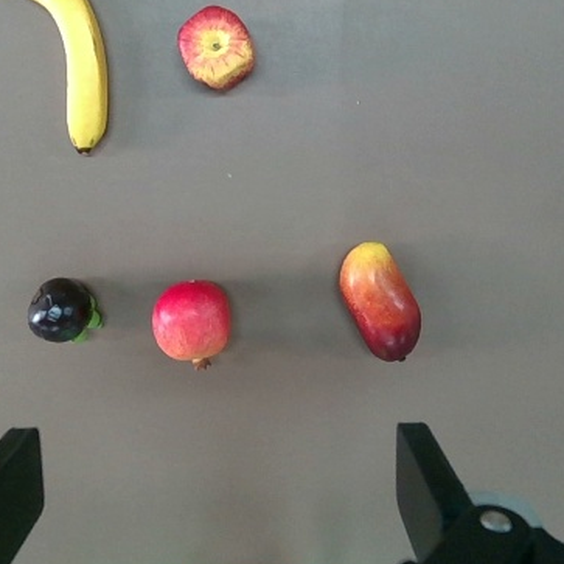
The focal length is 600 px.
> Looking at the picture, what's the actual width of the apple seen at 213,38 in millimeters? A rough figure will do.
Roughly 69 mm.
